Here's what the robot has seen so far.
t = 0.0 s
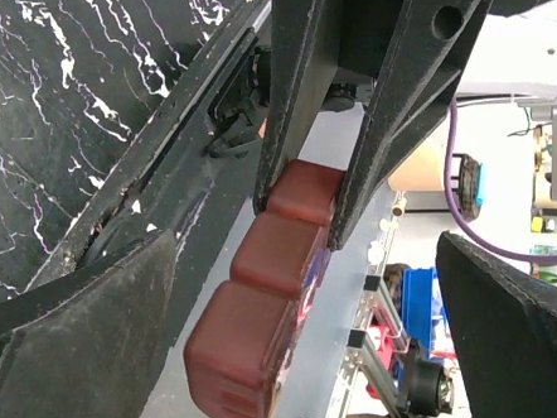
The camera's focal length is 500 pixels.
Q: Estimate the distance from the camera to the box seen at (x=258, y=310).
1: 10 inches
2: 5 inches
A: 2: 5 inches
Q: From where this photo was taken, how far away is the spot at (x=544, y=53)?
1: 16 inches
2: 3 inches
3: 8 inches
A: 1: 16 inches
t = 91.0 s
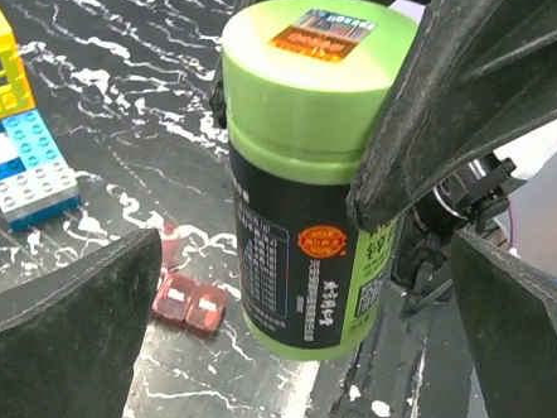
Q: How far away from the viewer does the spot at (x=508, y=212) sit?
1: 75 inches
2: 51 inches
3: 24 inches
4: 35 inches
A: 3: 24 inches
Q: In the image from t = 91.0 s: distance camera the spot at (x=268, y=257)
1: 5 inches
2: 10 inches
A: 1: 5 inches
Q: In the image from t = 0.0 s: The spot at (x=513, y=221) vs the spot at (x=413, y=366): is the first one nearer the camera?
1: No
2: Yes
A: 1: No
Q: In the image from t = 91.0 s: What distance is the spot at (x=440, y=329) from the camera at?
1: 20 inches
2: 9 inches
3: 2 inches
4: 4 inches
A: 1: 20 inches
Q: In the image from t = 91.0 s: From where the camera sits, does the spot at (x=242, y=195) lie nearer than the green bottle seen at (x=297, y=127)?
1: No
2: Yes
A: 1: No
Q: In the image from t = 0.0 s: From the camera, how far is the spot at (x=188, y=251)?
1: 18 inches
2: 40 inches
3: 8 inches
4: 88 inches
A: 1: 18 inches
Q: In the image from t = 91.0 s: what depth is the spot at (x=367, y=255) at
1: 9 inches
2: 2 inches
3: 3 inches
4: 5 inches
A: 4: 5 inches
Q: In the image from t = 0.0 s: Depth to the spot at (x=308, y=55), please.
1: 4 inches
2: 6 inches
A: 2: 6 inches
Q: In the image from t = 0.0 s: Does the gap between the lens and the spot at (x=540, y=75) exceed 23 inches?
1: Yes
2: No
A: 2: No
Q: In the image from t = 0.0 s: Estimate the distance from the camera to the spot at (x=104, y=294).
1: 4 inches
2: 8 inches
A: 1: 4 inches
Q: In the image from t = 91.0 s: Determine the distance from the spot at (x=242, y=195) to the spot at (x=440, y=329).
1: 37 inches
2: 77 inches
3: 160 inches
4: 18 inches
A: 4: 18 inches
